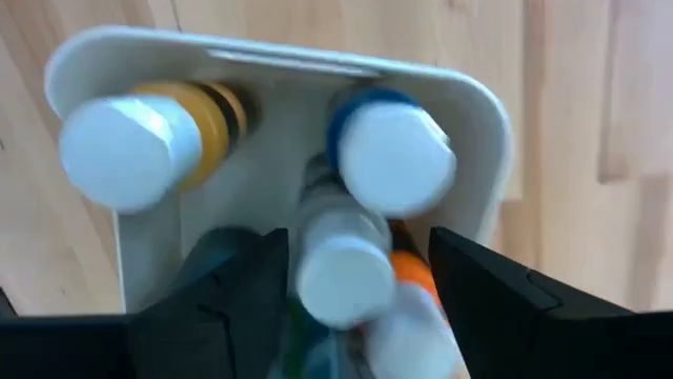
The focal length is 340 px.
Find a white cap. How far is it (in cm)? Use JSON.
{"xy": [129, 146], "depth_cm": 8.1}
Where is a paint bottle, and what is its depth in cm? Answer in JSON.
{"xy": [150, 138], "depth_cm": 8.1}
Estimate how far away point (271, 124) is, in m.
0.179
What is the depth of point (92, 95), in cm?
10.1
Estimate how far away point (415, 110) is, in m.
0.082
